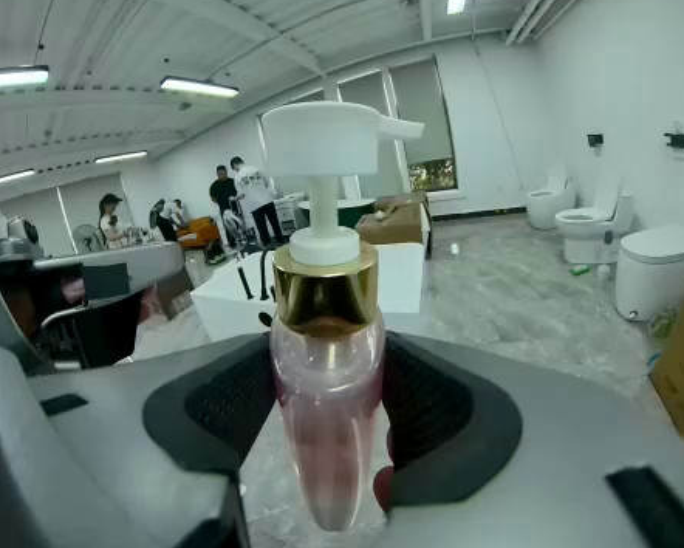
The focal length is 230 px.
**what's the real distance the spot at pixel x=430, y=279 to the spot at pixel x=355, y=205
(in m)**
1.63 m

**Report the depth difference of the spot at pixel x=214, y=215 with respect to the spot at pixel x=426, y=256. (in m)**
2.63 m

**Find the distance between the spot at pixel x=426, y=113 and the spot at pixel x=426, y=256. (in m)**
2.16 m

**The spot at pixel x=499, y=163 is how far from the camera? (in m)**
2.70 m

**Determine whether the spot at pixel x=426, y=113 or the spot at pixel x=430, y=279 is closer to the camera.**
the spot at pixel x=430, y=279

**How far off is the spot at pixel x=209, y=106 from whoever took this picture? (in m)**
2.80 m

**what depth is the spot at pixel x=355, y=205 at
(in m)**
3.17 m

**Say how far the spot at pixel x=209, y=106 is from the spot at pixel x=499, y=163. (in m)**
4.56 m

